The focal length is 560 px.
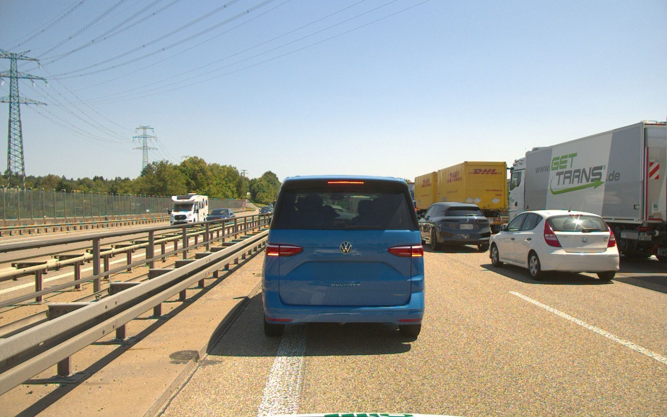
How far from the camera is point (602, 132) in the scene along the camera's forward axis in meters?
16.3

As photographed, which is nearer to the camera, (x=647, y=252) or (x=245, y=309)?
(x=245, y=309)

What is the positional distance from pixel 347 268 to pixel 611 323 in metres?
4.08

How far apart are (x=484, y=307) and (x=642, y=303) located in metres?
2.76

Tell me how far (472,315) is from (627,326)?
201 centimetres

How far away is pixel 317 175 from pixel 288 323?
1751 mm

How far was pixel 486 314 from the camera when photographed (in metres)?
8.16

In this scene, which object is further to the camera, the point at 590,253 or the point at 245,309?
the point at 590,253

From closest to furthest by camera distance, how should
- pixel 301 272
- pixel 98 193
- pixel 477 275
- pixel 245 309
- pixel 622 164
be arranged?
pixel 301 272 → pixel 245 309 → pixel 477 275 → pixel 622 164 → pixel 98 193

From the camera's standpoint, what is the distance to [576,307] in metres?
8.81

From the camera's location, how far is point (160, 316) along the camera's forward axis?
7376 millimetres

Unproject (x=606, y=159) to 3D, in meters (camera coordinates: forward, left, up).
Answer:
(16.23, -7.74, 1.26)

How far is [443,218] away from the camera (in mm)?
19804

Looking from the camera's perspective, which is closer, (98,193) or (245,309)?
(245,309)

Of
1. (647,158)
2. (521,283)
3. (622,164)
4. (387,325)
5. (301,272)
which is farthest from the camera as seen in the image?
(622,164)

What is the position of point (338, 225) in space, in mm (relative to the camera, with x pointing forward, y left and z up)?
(6263, 3, -213)

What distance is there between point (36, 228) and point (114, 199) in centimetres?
2046

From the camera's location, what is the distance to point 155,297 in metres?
5.95

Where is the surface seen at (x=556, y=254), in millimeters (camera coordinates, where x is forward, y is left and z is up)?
(11863, -4592, -1002)

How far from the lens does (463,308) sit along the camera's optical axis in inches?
341

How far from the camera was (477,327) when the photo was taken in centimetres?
734

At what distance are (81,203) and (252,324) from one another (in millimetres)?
54347

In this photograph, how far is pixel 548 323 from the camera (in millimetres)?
7608
